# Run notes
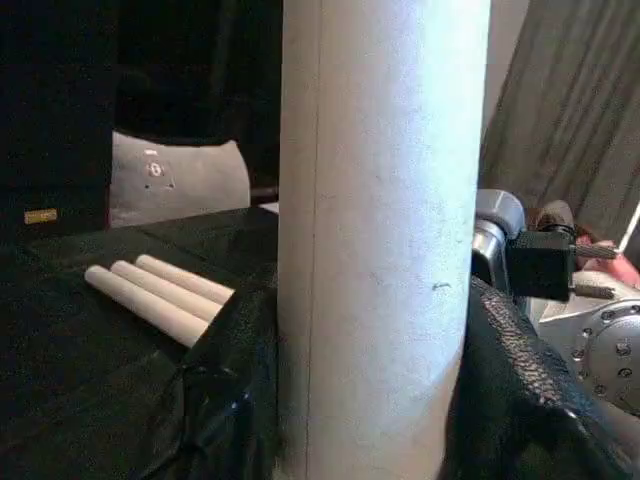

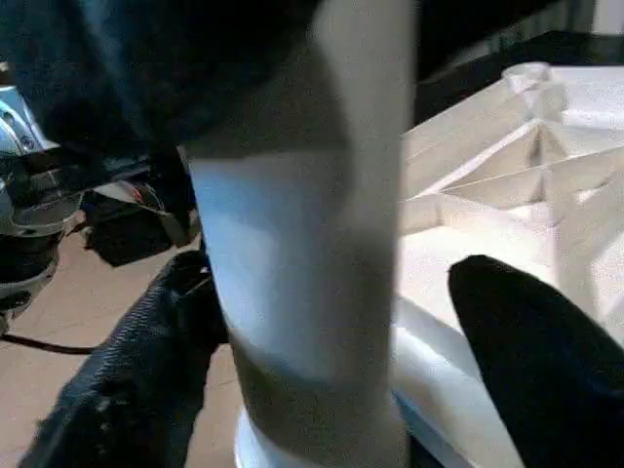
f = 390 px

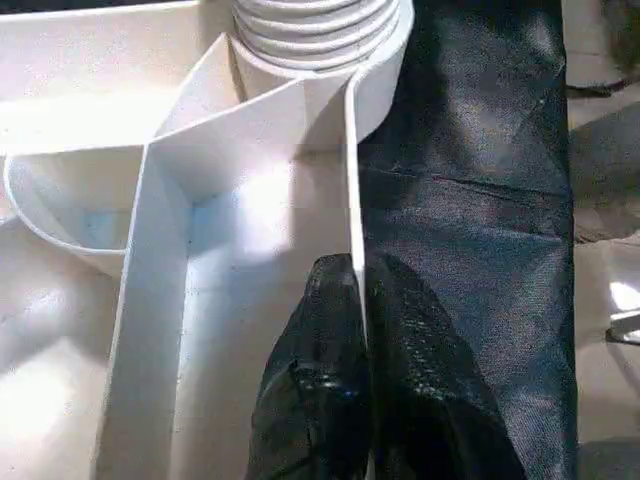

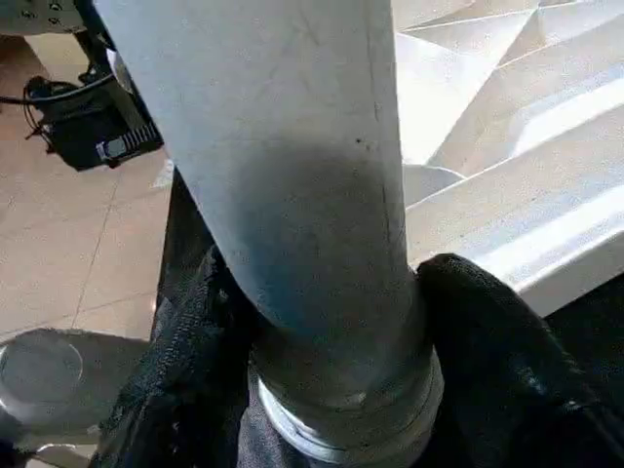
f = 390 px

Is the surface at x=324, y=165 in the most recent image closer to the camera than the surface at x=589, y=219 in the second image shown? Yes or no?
Yes.
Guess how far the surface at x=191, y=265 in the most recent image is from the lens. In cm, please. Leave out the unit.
21.2
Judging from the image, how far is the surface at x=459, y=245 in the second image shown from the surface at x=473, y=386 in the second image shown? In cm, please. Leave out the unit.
15.0
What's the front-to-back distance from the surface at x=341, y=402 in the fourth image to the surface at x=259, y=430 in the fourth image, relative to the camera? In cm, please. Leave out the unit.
5.0
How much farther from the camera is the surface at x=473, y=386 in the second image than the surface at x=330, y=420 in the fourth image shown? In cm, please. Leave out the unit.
11.5
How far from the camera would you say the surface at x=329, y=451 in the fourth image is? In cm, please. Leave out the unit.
10.2
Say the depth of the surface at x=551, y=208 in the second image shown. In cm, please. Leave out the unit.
35.3
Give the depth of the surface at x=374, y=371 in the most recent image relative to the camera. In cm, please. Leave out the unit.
9.2
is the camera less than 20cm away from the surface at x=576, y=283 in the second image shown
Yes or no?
No.
